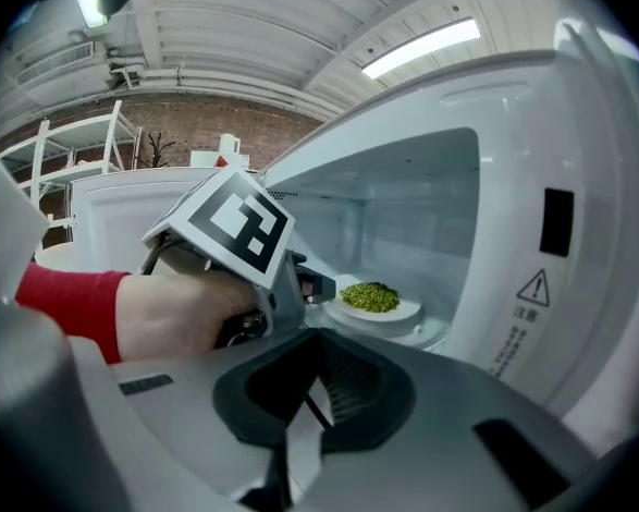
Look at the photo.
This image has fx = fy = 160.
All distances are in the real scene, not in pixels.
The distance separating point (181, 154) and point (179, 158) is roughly 0.05 metres.
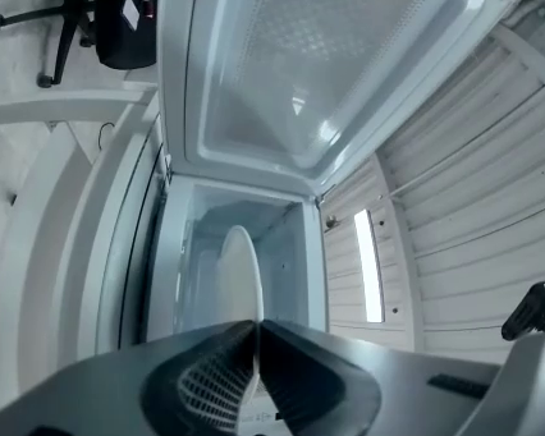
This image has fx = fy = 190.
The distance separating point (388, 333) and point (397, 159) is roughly 1.85 metres.
